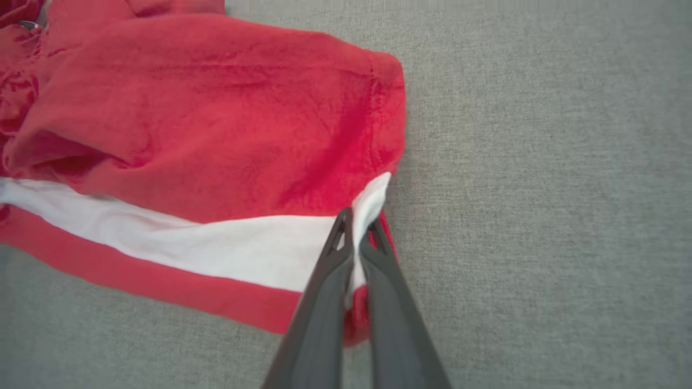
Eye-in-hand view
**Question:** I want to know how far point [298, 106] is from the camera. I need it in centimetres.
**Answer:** Around 12.2 centimetres

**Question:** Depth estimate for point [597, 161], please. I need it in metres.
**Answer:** Around 0.115 metres

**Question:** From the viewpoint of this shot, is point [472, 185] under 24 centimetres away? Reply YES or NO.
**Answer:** YES

